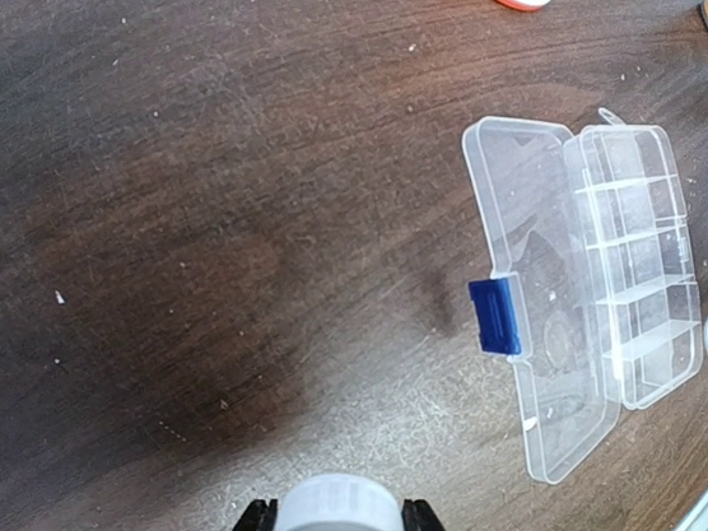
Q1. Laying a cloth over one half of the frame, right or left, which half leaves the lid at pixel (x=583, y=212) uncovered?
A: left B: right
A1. A

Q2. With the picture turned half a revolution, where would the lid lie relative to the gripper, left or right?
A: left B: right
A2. A

